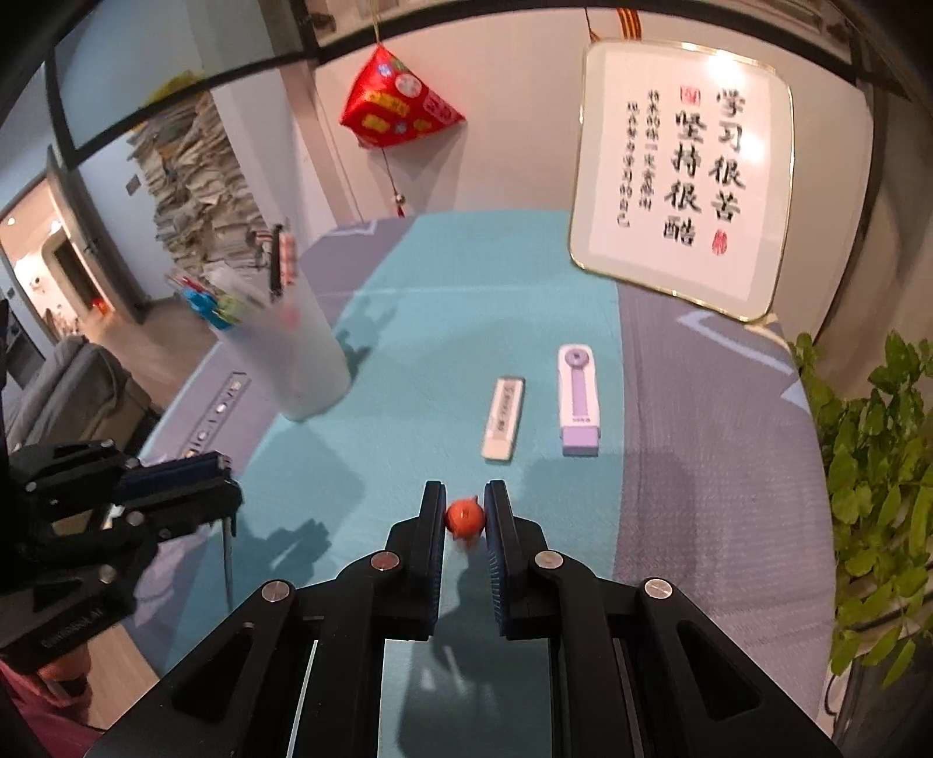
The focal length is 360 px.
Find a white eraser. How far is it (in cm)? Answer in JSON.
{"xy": [504, 417], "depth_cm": 20.8}
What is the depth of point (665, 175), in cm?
21.8
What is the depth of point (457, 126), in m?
0.50
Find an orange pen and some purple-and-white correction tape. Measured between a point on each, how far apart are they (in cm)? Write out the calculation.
Orange pen: at (464, 518), depth ≈ 11.0 cm
Purple-and-white correction tape: at (578, 403), depth ≈ 19.9 cm
Difference across the image ≈ 7.4 cm
Depth difference = 19.9 - 11.0 = 8.9 cm
Distance = √(difference across the image² + depth difference²) = √(7.4² + 8.9²) = 11.6 cm
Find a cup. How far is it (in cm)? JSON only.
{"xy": [292, 356], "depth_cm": 21.3}
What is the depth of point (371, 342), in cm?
29.1
